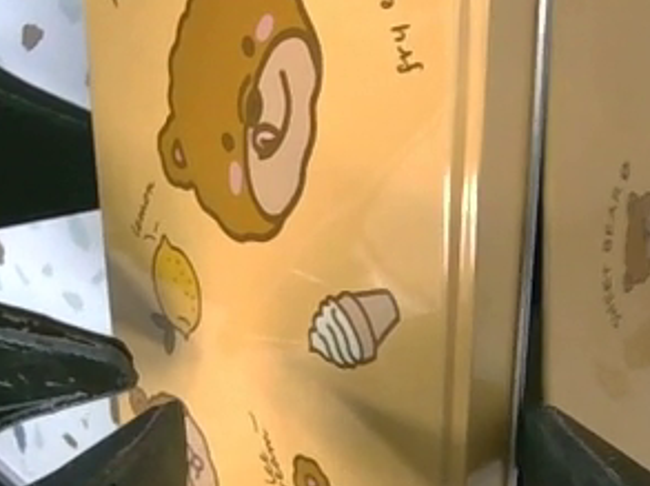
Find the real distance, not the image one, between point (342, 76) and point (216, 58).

approximately 1.3 in

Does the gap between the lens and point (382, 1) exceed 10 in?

no

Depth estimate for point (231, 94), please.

approximately 6.5 in

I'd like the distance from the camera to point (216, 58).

approximately 6.6 in

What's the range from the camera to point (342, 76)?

approximately 5.6 in

